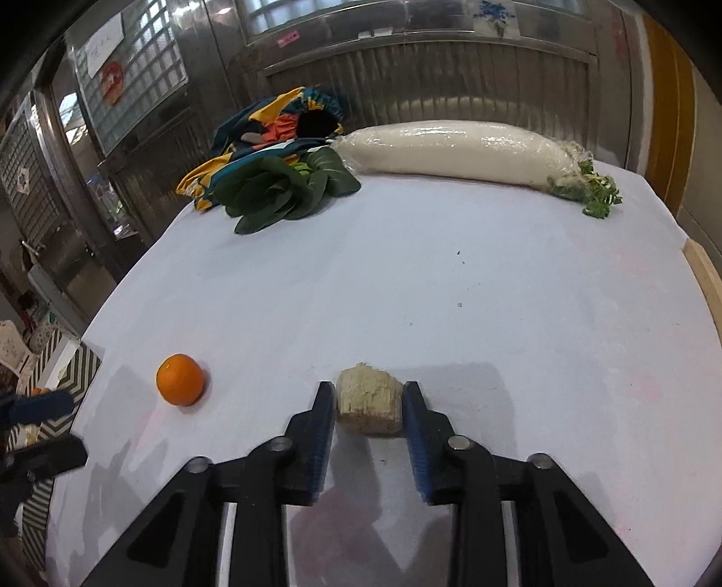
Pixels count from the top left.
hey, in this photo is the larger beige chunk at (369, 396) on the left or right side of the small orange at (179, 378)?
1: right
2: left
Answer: 1: right
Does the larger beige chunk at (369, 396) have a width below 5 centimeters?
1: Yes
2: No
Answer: 1: Yes
